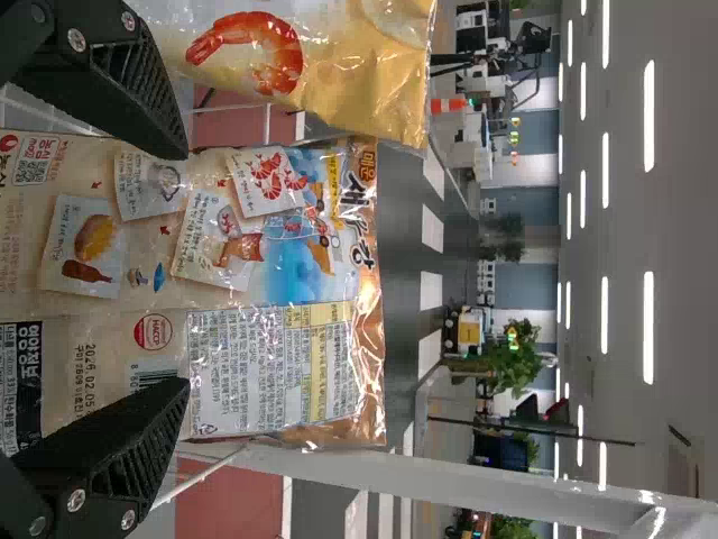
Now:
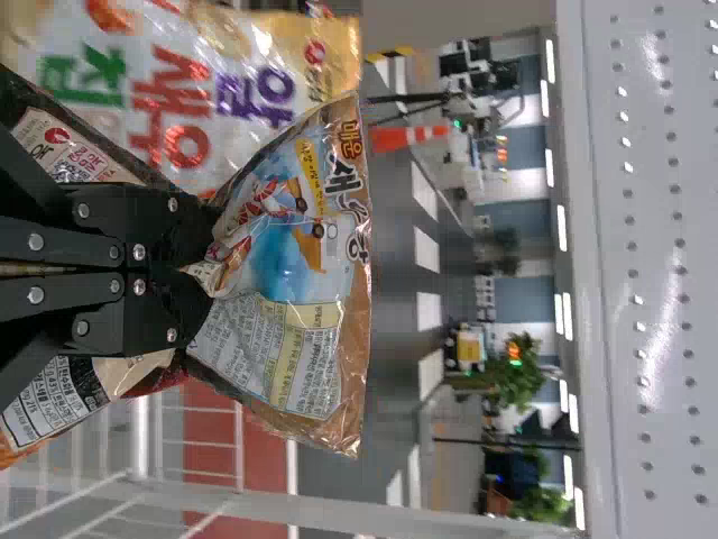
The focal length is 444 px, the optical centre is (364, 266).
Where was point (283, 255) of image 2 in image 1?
moved
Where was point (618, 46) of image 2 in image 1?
out of view
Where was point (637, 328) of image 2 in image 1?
out of view
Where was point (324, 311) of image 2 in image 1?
moved
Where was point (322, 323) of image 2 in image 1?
moved
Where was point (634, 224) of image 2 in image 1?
out of view
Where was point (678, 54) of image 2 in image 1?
out of view
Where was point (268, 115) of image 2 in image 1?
out of view
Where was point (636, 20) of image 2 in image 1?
out of view
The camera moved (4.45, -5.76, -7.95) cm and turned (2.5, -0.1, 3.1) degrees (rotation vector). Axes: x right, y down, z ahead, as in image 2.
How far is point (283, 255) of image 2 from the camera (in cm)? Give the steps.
Match in image 1: it moved, so can't triangulate
Depth ≈ 13.8 cm
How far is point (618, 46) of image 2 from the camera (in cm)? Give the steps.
Match in image 1: out of view, so can't triangulate
Depth ≈ 26.3 cm
